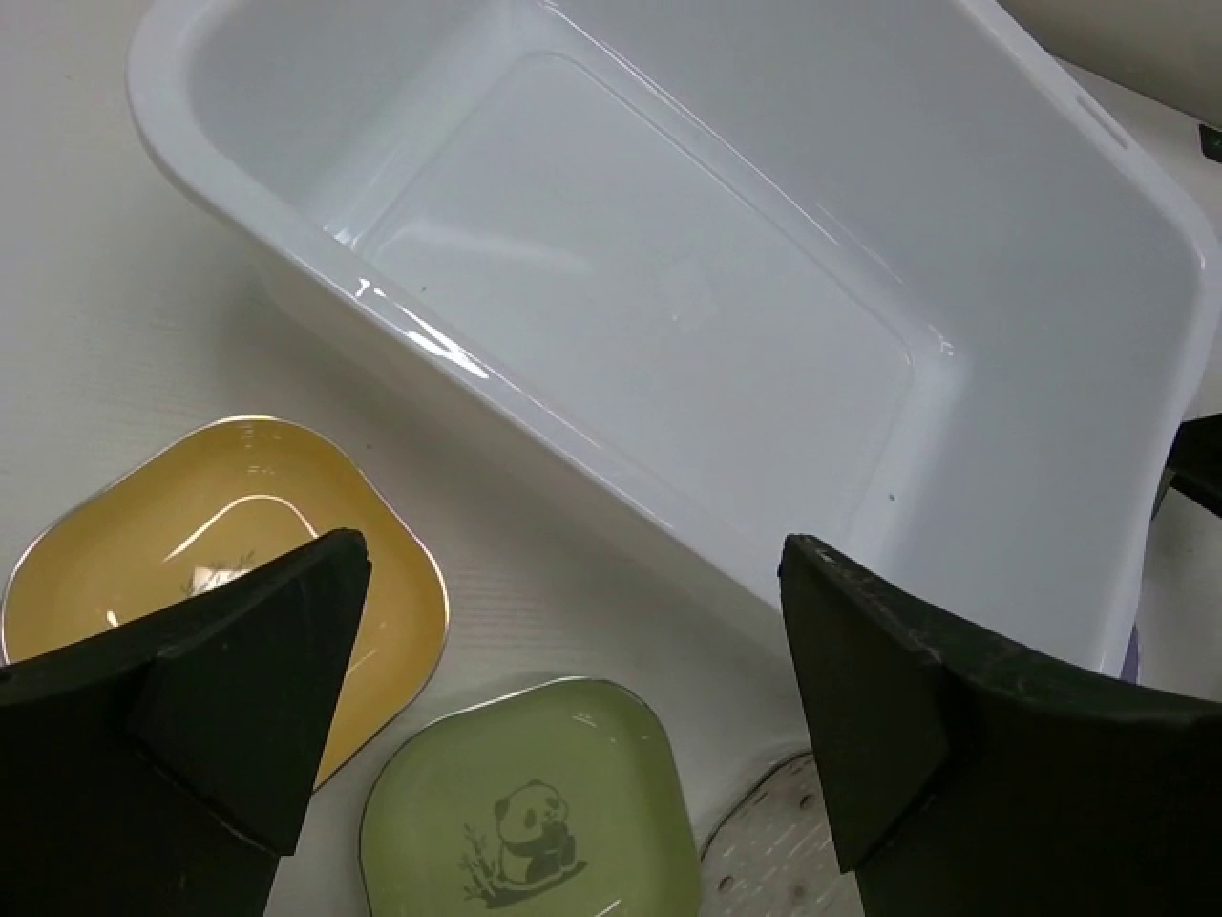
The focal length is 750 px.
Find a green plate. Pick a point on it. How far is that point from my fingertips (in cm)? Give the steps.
Where the fingertips would meet: pixel (569, 550), depth ≈ 14.9 cm
Green plate: pixel (531, 803), depth ≈ 35.3 cm
Forward = object depth - fingertip depth = 35.3 - 14.9 = 20.4 cm
Right of the fingertips ≈ -2.5 cm
Down from the fingertips ≈ 14.3 cm
Straight-line distance = √(forward² + right² + down²) = √(20.4² + (-2.5)² + 14.3²) = 25.0 cm
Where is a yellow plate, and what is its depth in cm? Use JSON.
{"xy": [243, 488], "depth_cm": 32.8}
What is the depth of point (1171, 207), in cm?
37.9
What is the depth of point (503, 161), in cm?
40.6
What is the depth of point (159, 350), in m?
0.332
